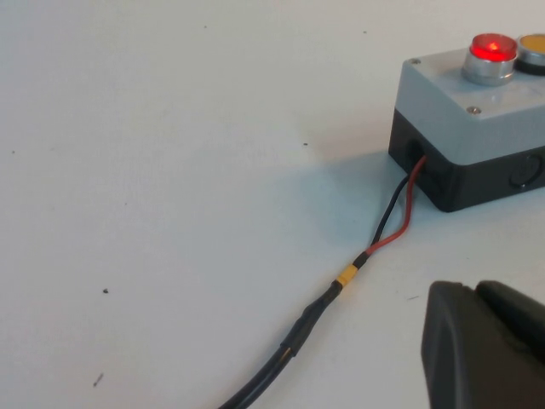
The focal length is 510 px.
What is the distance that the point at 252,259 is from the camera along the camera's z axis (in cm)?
29.2

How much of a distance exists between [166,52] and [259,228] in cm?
25.9

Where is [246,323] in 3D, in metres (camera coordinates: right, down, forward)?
(-0.010, 0.056, 0.260)

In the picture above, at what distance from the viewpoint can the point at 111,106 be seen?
42.1 centimetres

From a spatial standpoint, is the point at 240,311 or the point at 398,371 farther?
the point at 240,311

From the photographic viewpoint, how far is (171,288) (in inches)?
10.97

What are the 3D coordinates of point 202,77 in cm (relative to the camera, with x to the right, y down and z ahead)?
(-5.7, -11.8, 45.2)

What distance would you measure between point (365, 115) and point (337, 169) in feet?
0.231

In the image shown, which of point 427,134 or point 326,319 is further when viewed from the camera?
point 427,134

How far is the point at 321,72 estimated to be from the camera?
1.476ft

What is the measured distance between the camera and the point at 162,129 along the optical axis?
393mm

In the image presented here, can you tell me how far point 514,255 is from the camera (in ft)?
0.944

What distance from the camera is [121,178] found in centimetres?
35.1

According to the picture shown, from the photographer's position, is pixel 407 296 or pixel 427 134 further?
pixel 427 134

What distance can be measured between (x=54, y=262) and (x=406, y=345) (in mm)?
197

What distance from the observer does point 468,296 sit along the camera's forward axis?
10.4cm

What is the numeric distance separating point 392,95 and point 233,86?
5.19 inches

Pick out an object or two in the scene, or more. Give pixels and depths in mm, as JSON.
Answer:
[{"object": "lit button", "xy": [493, 48], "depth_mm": 282}]
